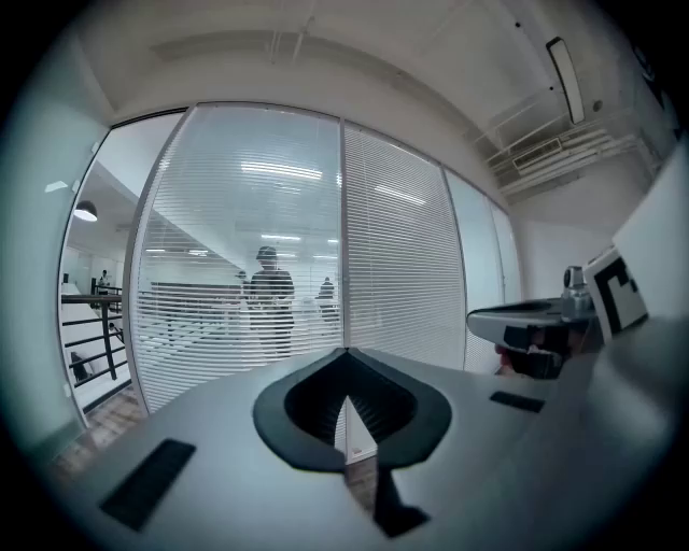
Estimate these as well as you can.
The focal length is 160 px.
<question>how far apart the spot at pixel <348, 284> and the spot at pixel <341, 230>
[inches]</question>
<answer>about 9.6 in</answer>
<question>What's farther from the viewpoint: the spot at pixel <462, 169> or the spot at pixel <252, 334>?</question>
<answer>the spot at pixel <462, 169></answer>
<question>Where along the depth axis is the spot at pixel <348, 284>, counting from the camera (inches)?</question>
<answer>about 27.9 in</answer>
<question>What's the straight distance from the spot at pixel <252, 334> over to the spot at pixel <481, 177> (inches)?</question>
<answer>about 90.3 in</answer>
<question>Find the distance between the spot at pixel <481, 177> and the camera. [inches]</question>
<answer>about 49.6 in</answer>
<question>In three-dimensional space, how far apart are the spot at pixel <378, 406> and the spot at pixel <334, 199> (inches)?</question>
<answer>about 30.4 in</answer>
<question>I'm trying to figure out if the spot at pixel <378, 406> or the spot at pixel <341, 230> is closer to the camera. Which?</question>
<answer>the spot at pixel <378, 406></answer>
